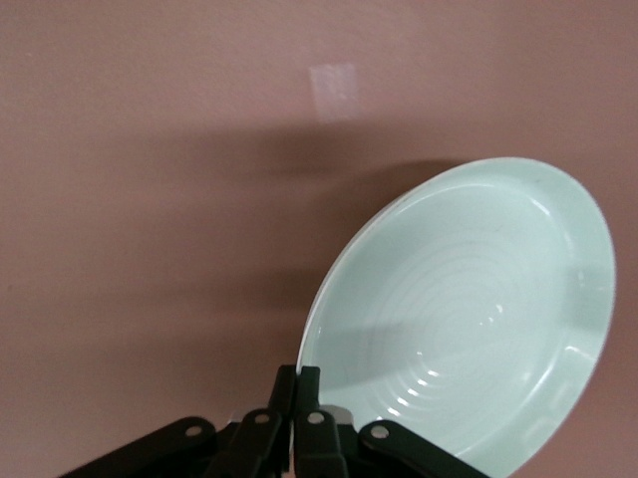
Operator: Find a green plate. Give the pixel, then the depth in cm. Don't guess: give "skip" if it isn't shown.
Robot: (469,309), 19.4 centimeters
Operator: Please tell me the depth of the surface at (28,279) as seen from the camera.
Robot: about 25.1 centimeters
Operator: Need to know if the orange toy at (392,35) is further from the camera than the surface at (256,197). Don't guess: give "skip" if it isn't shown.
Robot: skip
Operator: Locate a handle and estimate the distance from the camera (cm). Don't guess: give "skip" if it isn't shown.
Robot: skip
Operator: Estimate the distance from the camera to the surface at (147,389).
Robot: about 28.3 centimeters
